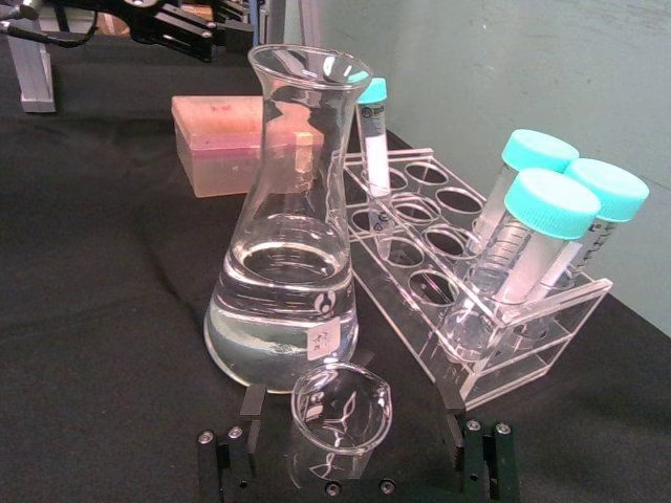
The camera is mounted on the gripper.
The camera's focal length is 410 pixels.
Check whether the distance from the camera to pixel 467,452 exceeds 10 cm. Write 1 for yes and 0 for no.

1

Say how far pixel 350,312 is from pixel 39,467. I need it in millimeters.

around 146 mm

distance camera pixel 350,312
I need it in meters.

around 0.208 m

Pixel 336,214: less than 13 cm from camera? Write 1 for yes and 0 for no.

0

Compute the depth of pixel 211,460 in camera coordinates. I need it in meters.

around 0.121 m

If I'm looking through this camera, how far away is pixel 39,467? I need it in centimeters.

around 16.6 cm

